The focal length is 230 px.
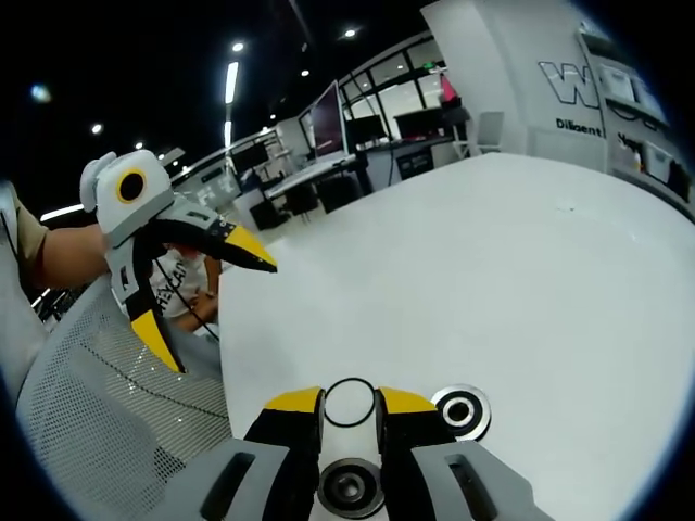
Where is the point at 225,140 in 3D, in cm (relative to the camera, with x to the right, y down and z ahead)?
(-266.9, -286.3, 375.2)

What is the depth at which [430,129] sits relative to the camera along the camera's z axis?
7.778 feet

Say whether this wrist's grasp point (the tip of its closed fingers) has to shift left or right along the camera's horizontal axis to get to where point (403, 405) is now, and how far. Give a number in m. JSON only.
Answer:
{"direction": "right", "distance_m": 0.018}

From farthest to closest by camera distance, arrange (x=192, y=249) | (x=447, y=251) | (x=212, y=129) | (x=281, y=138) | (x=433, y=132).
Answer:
(x=281, y=138), (x=212, y=129), (x=433, y=132), (x=447, y=251), (x=192, y=249)

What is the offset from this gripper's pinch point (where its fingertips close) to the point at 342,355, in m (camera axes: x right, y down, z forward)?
(-0.011, 0.012, 0.076)

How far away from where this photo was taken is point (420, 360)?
17.2 centimetres

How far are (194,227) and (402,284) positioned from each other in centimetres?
21.9

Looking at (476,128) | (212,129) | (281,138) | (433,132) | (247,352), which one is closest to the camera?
(247,352)

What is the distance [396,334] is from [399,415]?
0.127 meters

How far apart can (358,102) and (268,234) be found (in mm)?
3004

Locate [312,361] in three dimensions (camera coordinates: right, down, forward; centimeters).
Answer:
(-3.6, 8.3, 20.5)

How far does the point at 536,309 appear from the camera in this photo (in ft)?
0.537

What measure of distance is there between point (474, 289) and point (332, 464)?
0.671ft

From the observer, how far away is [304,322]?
25.5cm

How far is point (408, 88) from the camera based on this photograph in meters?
2.591

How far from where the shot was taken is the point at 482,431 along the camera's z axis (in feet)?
0.316

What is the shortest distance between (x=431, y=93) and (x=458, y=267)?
3.523 meters

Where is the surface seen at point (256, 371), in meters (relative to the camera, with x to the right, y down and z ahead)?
(-0.098, 0.101, 0.211)

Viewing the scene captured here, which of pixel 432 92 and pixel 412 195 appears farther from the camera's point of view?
pixel 432 92

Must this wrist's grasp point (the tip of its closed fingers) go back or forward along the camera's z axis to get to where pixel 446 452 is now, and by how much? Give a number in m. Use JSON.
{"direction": "back", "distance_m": 0.077}

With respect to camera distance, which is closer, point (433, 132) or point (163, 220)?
point (163, 220)

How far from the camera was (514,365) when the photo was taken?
0.443 ft

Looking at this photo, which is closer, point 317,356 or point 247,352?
point 317,356

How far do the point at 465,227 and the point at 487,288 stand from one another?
5.71 inches

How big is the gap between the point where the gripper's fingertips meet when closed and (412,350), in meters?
0.075

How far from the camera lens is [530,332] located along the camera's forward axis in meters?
0.150

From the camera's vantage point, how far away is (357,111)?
3.610 meters
